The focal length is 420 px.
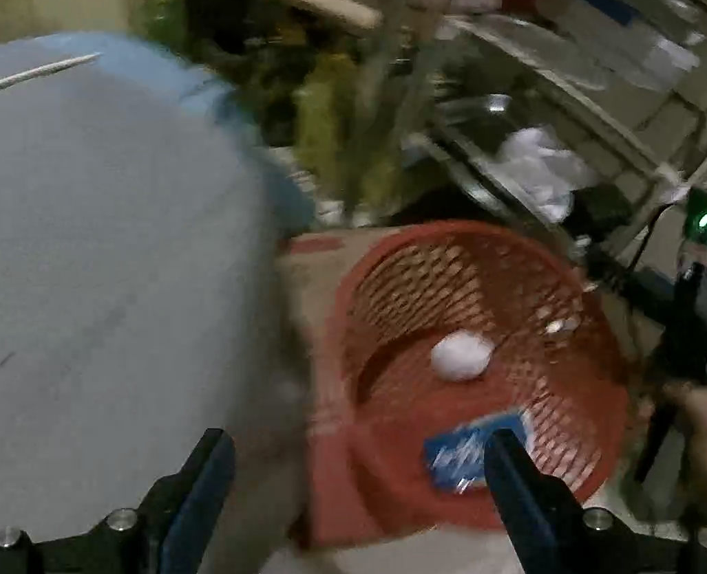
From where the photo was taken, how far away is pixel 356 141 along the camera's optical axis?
586mm

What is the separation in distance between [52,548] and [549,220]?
51.2 cm

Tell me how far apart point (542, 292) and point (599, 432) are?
120 mm

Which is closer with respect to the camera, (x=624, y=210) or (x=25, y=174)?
(x=25, y=174)

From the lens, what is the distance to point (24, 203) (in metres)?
0.222

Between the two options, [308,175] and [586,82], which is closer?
[586,82]

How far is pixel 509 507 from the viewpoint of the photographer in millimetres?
86

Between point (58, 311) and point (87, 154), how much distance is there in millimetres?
131

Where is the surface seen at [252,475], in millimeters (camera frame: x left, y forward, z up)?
(49, 185, -90)

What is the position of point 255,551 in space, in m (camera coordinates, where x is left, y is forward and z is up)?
(0.051, 0.179, -0.133)

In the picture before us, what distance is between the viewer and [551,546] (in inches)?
2.51

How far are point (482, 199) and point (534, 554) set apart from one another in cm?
48.2

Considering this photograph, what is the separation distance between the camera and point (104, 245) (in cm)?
21.3

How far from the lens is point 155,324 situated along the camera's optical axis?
19.3 cm

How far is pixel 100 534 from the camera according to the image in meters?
0.061

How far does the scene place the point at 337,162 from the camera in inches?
28.37

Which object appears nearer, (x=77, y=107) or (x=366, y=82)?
(x=77, y=107)

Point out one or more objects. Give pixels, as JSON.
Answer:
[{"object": "cardboard box", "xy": [336, 493]}]
